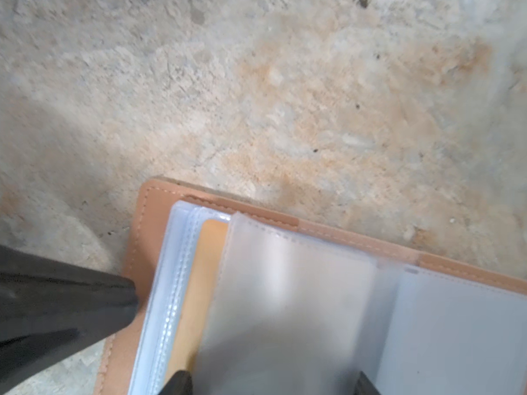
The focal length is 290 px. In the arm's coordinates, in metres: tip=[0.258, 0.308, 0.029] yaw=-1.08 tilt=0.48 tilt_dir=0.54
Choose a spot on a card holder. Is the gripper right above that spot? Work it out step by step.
Card holder: at (141, 229)
Spot straight below the gripper: (261, 365)
Error right in the picture ≈ -0.043 m
Error up in the picture ≈ 0.048 m
Picture right, in the arm's axes = (cos(yaw), sin(yaw)) = (cos(-1.08), sin(-1.08)) = (0.471, -0.882)
Picture up, in the arm's axes = (-sin(yaw), cos(yaw)) = (0.882, 0.471)
Move = error right × picture right + error up × picture up = -0.043 × (0.471, -0.882) + 0.048 × (0.882, 0.471) = (0.022, 0.061) m
Goal = tip + move = (0.258, 0.308) + (0.022, 0.061) = (0.280, 0.369) m
Length of the move = √(0.022² + 0.061²) = 0.065 m
Lined up (within 0.02 m)? 0.065 ≥ 0.02, so no
